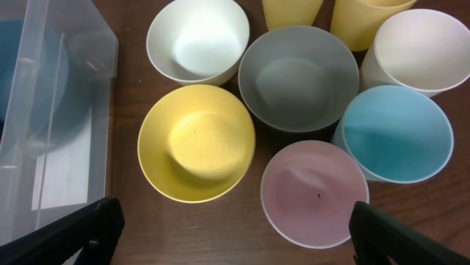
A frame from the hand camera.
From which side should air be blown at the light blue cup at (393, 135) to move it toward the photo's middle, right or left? Right.
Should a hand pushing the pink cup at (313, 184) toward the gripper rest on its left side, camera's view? No.
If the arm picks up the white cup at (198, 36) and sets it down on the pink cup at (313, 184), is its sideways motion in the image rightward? Yes.
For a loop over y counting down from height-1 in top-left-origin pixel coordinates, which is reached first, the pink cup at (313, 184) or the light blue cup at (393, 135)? The pink cup.
